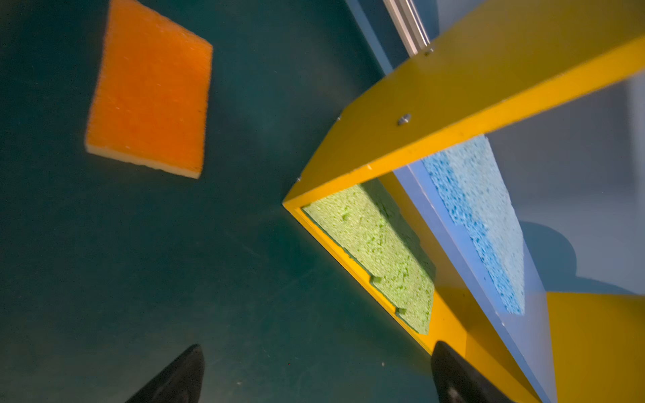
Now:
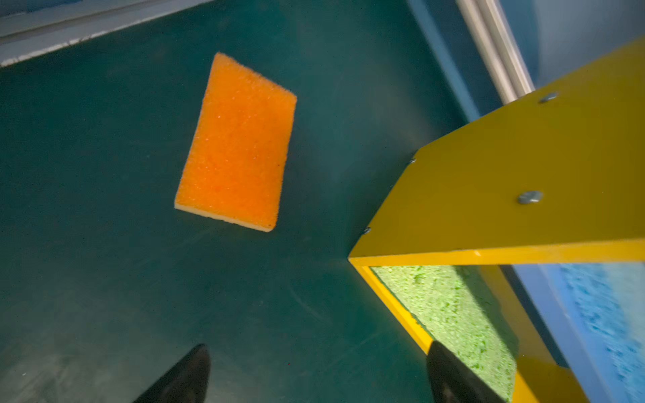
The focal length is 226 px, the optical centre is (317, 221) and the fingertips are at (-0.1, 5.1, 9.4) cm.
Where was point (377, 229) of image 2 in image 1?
[306, 175]
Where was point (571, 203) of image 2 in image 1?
[426, 115]
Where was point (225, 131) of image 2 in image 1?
[134, 73]
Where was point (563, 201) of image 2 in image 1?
[423, 116]
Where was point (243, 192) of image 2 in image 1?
[162, 135]
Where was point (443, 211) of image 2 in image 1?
[353, 146]
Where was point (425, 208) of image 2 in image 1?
[342, 149]
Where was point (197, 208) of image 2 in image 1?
[112, 149]
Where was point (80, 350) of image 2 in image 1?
out of view
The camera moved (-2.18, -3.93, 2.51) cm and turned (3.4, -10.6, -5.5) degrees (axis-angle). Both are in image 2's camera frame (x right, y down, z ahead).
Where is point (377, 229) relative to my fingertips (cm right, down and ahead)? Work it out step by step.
In image 1: (306, 175)
Lens distortion: small, but non-square pixels can throw off triangulation
Estimated depth ≈ 23.0 cm
Right of the camera ≈ 6.0 cm
Down from the camera ≈ 0.7 cm
Offset = (right, down, depth) - fingertips = (6.0, 0.7, 23.0) - (-0.1, 5.1, 9.4) = (6.1, -4.4, 13.6) cm
Between the fingers? no
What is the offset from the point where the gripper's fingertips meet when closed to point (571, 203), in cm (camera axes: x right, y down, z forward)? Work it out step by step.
In image 1: (426, 115)
Lens distortion: small
With the camera's turn undone = (426, 115) rotated by (-3.4, 10.6, 5.5) degrees = (490, 133)
Shift in x = 490 - 571 = -81 px
Pixels from centre = 490 - 317 = 173 px
Depth = (focal length × move right - pixels from centre × move ahead) / shift = (226 × (-2.18) - 173 × 2.51) / (-81) = (-492.68 - 434.23) / (-81) = -926.91 / (-81) = 11.4 cm
Right of the camera = (x - centre x) × depth / focal length = (571 - 317) × 11.4 / 226 = 12.8 cm
Down from the camera = (y - centre y) × depth / focal length = (203 - 221) × 11.4 / 226 = -0.9 cm
Offset = (right, down, depth) - fingertips = (12.8, -0.9, 11.4) - (-0.1, 5.1, 9.4) = (12.9, -6.0, 2.0) cm
Between the fingers? no
